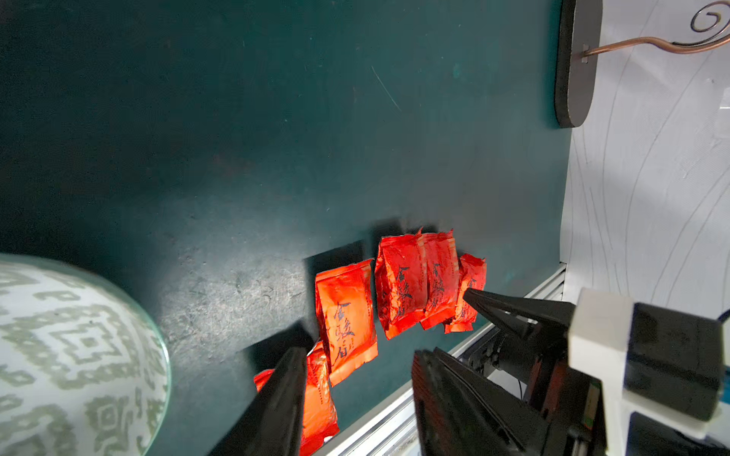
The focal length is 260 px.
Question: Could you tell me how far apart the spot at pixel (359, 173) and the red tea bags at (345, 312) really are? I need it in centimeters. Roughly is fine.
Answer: Somewhere around 11 cm.

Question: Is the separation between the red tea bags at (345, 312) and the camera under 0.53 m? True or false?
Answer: true

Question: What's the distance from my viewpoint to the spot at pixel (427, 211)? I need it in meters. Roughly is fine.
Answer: Approximately 0.28 m.

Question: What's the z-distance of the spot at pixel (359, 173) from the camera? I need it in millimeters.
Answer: Estimated at 223 mm.

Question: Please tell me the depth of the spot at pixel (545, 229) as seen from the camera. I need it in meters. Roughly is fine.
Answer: 0.48 m or so.

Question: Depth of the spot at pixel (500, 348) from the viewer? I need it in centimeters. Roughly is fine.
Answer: 41 cm or so.

